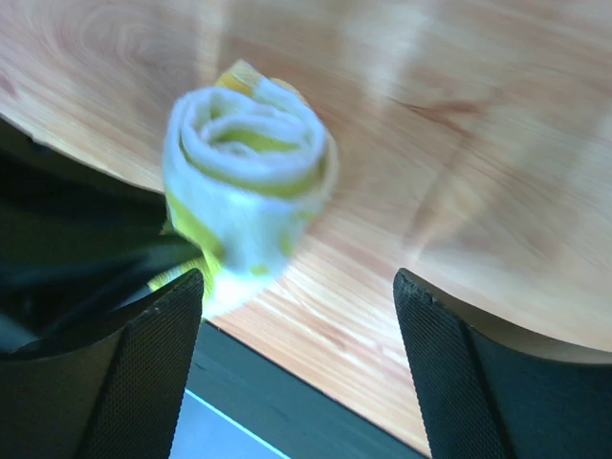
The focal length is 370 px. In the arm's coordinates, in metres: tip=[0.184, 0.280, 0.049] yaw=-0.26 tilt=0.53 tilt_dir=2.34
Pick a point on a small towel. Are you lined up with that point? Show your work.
Small towel: pixel (250, 166)
Spot straight below the gripper: (332, 235)
Gap right in the image ≈ -0.009 m
Gap up in the image ≈ 0.053 m
Image right, in the arm's axes = (cos(yaw), sin(yaw)) = (cos(-0.26), sin(-0.26)) = (0.966, -0.257)
Image up, in the arm's axes = (-sin(yaw), cos(yaw)) = (0.257, 0.966)
Move = gap right × image right + gap up × image up = -0.009 × (0.966, -0.257) + 0.053 × (0.257, 0.966) = (0.005, 0.054) m
Target = tip + move = (0.184, 0.280) + (0.005, 0.054) = (0.189, 0.334) m
Distance to move = √(0.005² + 0.054²) = 0.054 m
Lined up (within 0.02 m)? 0.054 ≥ 0.02, so no
